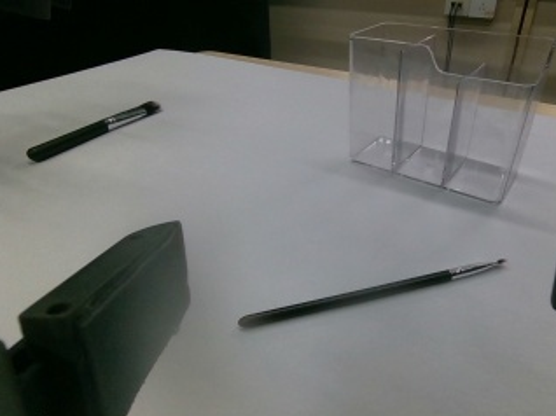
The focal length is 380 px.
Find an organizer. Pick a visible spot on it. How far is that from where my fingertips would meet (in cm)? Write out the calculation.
Where the fingertips would meet: pixel (365, 231), depth ≈ 11.2 cm
Organizer: pixel (448, 83), depth ≈ 24.1 cm
Ahead = object depth − fingertip depth = 24.1 − 11.2 = 12.9 cm
Right of the fingertips ≈ 6.3 cm
Down from the fingertips ≈ -8.7 cm
Total distance = √(ahead² + right² + down²) = √(12.9² + 6.3² + (-8.7)²) = 16.8 cm
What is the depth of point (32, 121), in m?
0.413
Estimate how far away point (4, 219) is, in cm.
26.9
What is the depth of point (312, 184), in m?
0.295
